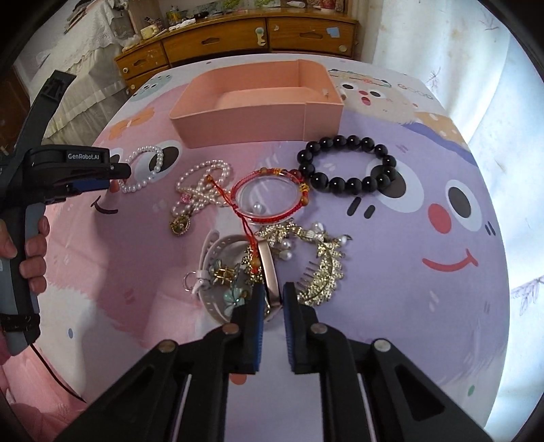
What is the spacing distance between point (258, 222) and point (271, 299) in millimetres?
63

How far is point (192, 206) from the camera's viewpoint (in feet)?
0.58

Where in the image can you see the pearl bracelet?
(146,149)

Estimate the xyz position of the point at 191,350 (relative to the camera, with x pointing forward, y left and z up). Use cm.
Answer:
(6.8, 3.2, -4.5)

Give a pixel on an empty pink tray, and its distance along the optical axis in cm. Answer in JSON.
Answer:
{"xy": [255, 119], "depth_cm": 17.6}

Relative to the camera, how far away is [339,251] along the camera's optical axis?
14.9 cm

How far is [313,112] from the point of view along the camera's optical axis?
16.5cm

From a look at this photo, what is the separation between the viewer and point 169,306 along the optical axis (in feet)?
0.48

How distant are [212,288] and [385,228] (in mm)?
148

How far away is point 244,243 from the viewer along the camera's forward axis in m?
0.16

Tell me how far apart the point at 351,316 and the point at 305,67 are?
29.8cm

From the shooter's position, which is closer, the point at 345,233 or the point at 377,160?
the point at 345,233

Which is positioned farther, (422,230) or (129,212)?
(129,212)

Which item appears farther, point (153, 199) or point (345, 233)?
point (153, 199)

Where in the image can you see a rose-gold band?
[268, 268]

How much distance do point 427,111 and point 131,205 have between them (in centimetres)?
45.3

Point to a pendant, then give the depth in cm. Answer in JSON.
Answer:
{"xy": [201, 169], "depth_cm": 19.6}

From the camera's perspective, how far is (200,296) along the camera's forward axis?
0.14m

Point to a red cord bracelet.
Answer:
(237, 190)

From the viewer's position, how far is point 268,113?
17.0 cm

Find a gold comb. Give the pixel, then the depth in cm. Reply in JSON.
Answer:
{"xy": [326, 272], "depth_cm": 14.5}

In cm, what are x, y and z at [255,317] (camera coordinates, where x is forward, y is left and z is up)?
(8.9, 0.8, -3.8)

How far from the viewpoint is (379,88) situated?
0.25 meters
